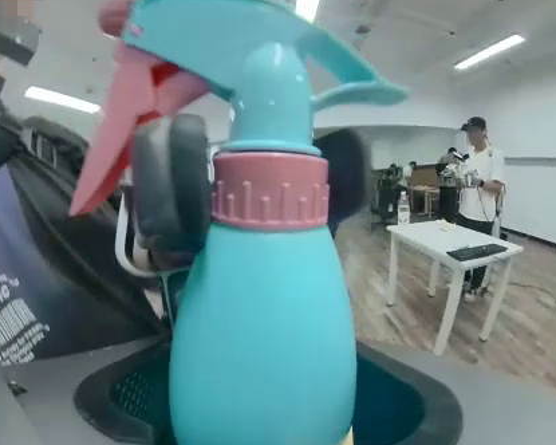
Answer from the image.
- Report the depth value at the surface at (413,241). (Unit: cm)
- About 139.3 centimetres from the camera.
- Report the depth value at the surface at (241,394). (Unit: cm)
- About 5.8 centimetres from the camera.
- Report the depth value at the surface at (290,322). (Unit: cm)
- About 6.5 centimetres from the camera.
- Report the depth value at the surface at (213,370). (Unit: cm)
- About 6.0 centimetres from the camera.
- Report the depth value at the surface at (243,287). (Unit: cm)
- About 6.5 centimetres from the camera.
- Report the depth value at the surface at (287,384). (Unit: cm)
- About 6.0 centimetres from the camera.
